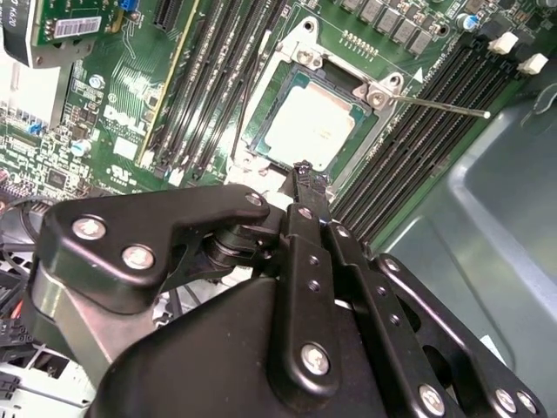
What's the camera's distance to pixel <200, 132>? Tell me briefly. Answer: 208 mm or so.
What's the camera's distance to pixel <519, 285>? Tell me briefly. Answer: 144 mm or so.
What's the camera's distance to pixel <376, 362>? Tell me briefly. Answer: 78 mm or so.
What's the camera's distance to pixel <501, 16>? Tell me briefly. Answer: 171 mm or so.
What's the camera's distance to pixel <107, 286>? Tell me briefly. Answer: 65 mm or so.
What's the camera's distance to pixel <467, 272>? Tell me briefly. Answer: 171 mm or so.
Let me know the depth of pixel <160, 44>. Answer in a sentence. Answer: Its depth is about 186 mm.
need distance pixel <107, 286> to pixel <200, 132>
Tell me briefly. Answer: About 156 mm apart.
